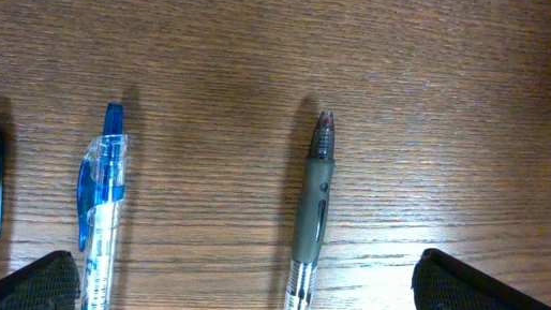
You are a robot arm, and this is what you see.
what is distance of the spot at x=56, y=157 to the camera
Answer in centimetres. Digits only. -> 11.8
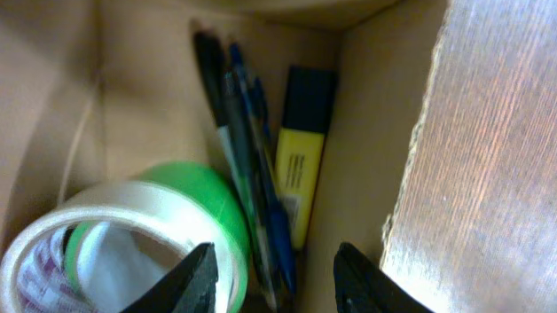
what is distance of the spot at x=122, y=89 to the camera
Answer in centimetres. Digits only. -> 16.5
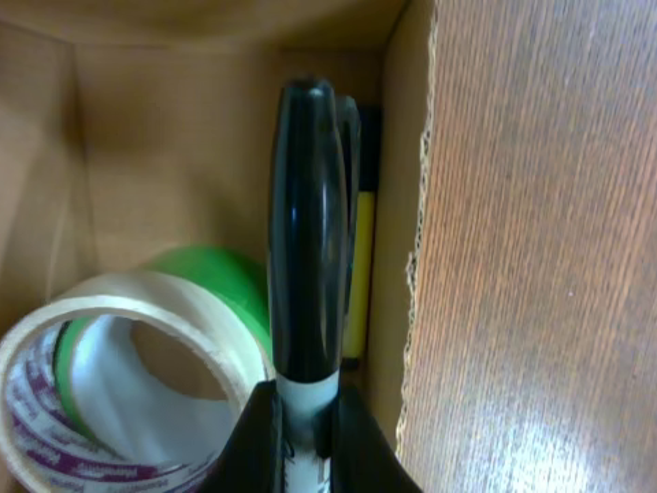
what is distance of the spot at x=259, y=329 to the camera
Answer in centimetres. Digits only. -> 15.8
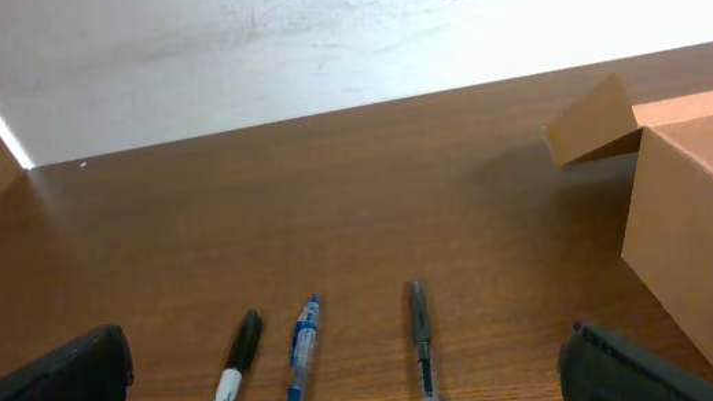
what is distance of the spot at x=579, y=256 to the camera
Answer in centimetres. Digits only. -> 31.1
